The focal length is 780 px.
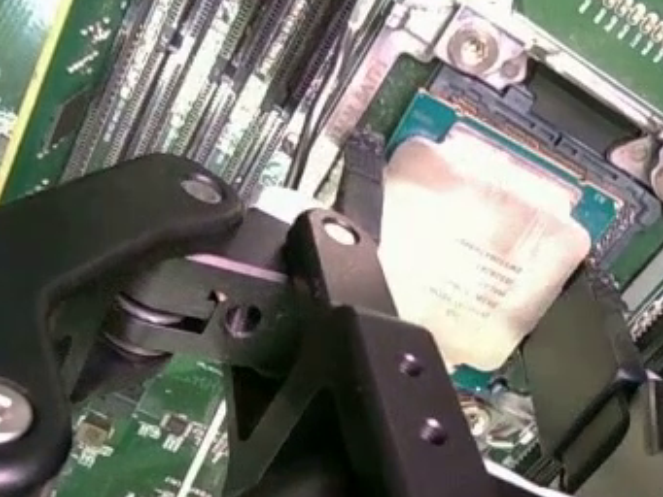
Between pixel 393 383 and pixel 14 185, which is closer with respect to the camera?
pixel 393 383

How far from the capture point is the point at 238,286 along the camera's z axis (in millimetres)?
105

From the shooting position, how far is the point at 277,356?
4.36 inches

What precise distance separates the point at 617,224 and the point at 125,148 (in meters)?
0.096

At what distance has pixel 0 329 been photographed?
0.072 meters

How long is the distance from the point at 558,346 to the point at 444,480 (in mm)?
75

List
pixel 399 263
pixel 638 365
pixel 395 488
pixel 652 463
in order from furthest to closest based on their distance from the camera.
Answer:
1. pixel 399 263
2. pixel 638 365
3. pixel 652 463
4. pixel 395 488

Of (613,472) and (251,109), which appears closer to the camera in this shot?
(613,472)

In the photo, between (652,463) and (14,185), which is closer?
(652,463)

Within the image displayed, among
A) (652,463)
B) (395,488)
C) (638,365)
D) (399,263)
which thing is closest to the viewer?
(395,488)

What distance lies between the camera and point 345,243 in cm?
10.8

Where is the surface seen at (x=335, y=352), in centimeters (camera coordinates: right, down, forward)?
(0.1, 1.2, 8.7)

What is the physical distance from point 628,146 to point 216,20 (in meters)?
0.078

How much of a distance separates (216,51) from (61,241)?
66 mm

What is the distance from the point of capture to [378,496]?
2.73 inches

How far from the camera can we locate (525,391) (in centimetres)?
17.0

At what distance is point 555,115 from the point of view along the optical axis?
0.140m

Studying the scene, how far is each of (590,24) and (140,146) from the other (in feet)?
0.279

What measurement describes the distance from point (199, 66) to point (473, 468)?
9.6 cm

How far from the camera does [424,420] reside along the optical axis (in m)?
0.077

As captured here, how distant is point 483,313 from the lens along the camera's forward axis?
149 millimetres

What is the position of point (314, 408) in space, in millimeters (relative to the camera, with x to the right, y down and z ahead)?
(-2, 19, 89)

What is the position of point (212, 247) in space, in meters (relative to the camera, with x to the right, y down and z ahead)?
(-0.016, 0.000, 0.106)
